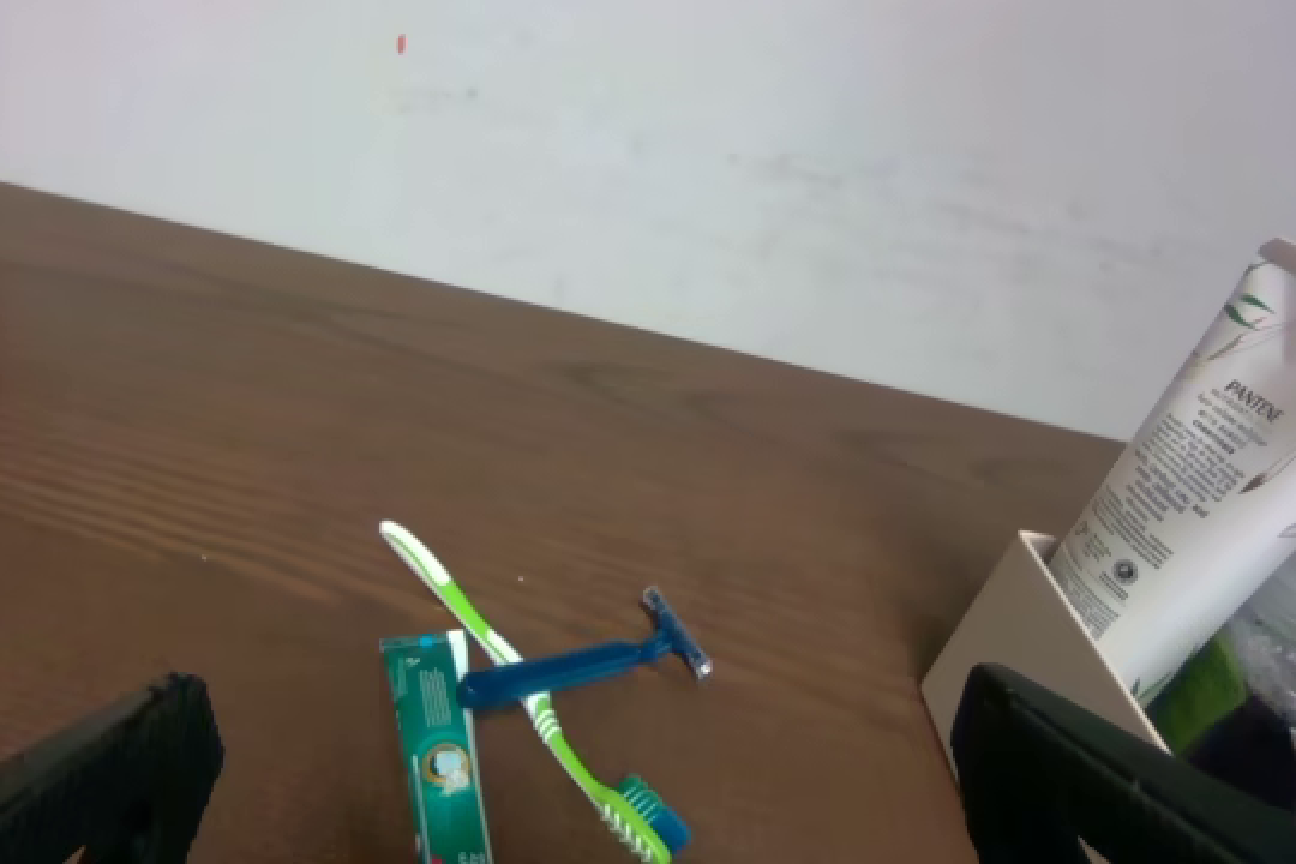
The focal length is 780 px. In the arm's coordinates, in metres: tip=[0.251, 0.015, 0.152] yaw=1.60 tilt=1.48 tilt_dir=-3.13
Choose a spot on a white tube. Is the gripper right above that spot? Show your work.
White tube: pixel (1210, 502)
Going straight down, the gripper lands: below the picture
Error right in the picture ~ 0.211 m
Error up in the picture ~ 0.132 m
Picture right, in the arm's axes = (cos(yaw), sin(yaw)) = (cos(1.60), sin(1.60)) = (-0.029, 1.000)
Picture up, in the arm's axes = (-sin(yaw), cos(yaw)) = (-1.000, -0.029)
Move = error right * picture right + error up * picture up = 0.211 * (-0.029, 1.000) + 0.132 * (-1.000, -0.029) = (-0.138, 0.207) m
New position = tip + move = (0.251, 0.015) + (-0.138, 0.207) = (0.113, 0.222) m
Length of the move = sqrt((-0.138)**2 + 0.207**2) = 0.249 m
Lined up (within 0.02 m)? 0.249 >= 0.02, so no
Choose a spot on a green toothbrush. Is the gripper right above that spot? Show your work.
Green toothbrush: pixel (618, 802)
Going straight down, the gripper lands: below the picture
Error right in the picture ~ 0.051 m
Error up in the picture ~ 0.093 m
Picture right, in the arm's axes = (cos(yaw), sin(yaw)) = (cos(1.60), sin(1.60)) = (-0.029, 1.000)
Picture up, in the arm's axes = (-sin(yaw), cos(yaw)) = (-1.000, -0.029)
Move = error right * picture right + error up * picture up = 0.051 * (-0.029, 1.000) + 0.093 * (-1.000, -0.029) = (-0.094, 0.048) m
New position = tip + move = (0.251, 0.015) + (-0.094, 0.048) = (0.157, 0.063) m
Length of the move = sqrt((-0.094)**2 + 0.048**2) = 0.106 m
Lined up (within 0.02 m)? 0.106 >= 0.02, so no
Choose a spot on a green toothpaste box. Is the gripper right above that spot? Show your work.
Green toothpaste box: pixel (426, 658)
Going straight down, the gripper lands: below the picture
Error right in the picture ~ -0.021 m
Error up in the picture ~ 0.142 m
Picture right, in the arm's axes = (cos(yaw), sin(yaw)) = (cos(1.60), sin(1.60)) = (-0.029, 1.000)
Picture up, in the arm's axes = (-sin(yaw), cos(yaw)) = (-1.000, -0.029)
Move = error right * picture right + error up * picture up = -0.021 * (-0.029, 1.000) + 0.142 * (-1.000, -0.029) = (-0.141, -0.025) m
New position = tip + move = (0.251, 0.015) + (-0.141, -0.025) = (0.110, -0.010) m
Length of the move = sqrt((-0.141)**2 + (-0.025)**2) = 0.143 m
Lined up (within 0.02 m)? 0.143 >= 0.02, so no
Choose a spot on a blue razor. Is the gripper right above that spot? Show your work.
Blue razor: pixel (500, 685)
Going straight down, the gripper lands: below the picture
Error right in the picture ~ 0.008 m
Error up in the picture ~ 0.131 m
Picture right, in the arm's axes = (cos(yaw), sin(yaw)) = (cos(1.60), sin(1.60)) = (-0.029, 1.000)
Picture up, in the arm's axes = (-sin(yaw), cos(yaw)) = (-1.000, -0.029)
Move = error right * picture right + error up * picture up = 0.008 * (-0.029, 1.000) + 0.131 * (-1.000, -0.029) = (-0.131, 0.004) m
New position = tip + move = (0.251, 0.015) + (-0.131, 0.004) = (0.120, 0.019) m
Length of the move = sqrt((-0.131)**2 + 0.004**2) = 0.131 m
Lined up (within 0.02 m)? 0.131 >= 0.02, so no
